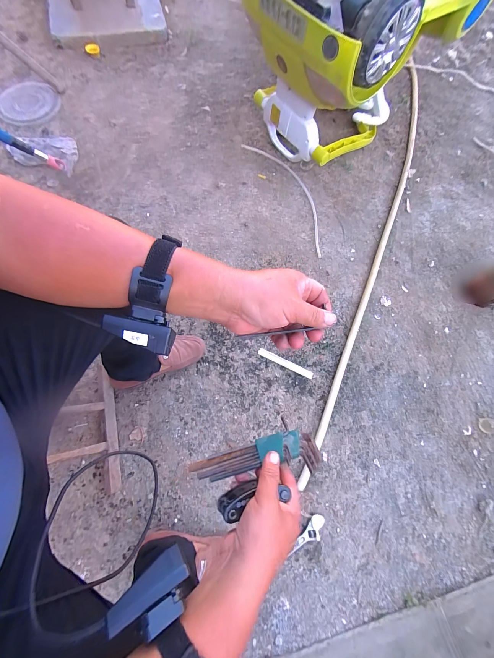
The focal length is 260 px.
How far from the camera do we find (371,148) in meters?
0.958

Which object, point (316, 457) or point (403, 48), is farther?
point (403, 48)

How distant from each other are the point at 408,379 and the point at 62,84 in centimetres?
187.6

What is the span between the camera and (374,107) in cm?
91.0

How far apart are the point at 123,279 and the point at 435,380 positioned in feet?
2.824

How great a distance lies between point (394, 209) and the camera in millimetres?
898

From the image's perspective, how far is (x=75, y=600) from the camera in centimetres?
27.2

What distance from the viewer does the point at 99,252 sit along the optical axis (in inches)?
9.39

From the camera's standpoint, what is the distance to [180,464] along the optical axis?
672 millimetres

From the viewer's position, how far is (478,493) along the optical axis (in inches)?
26.05

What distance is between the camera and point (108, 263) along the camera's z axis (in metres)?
0.242

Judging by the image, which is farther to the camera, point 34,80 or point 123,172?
point 34,80

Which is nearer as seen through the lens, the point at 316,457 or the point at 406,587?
the point at 316,457

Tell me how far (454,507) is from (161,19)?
2.345 m

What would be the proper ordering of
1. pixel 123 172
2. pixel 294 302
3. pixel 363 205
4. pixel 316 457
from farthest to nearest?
pixel 123 172
pixel 363 205
pixel 316 457
pixel 294 302

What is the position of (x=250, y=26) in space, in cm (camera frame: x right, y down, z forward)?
(1.7, -141.2, 119.8)

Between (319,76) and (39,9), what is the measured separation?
79.43 inches

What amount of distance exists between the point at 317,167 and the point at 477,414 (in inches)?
37.43

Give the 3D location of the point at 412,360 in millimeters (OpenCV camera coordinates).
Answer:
(495, 93, 767)

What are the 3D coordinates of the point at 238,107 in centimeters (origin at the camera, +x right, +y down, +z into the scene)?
(-3.5, -93.4, 108.3)

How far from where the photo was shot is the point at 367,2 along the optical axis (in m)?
0.518

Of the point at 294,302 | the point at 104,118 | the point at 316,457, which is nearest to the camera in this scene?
the point at 294,302

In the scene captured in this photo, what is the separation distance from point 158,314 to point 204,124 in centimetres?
116.5
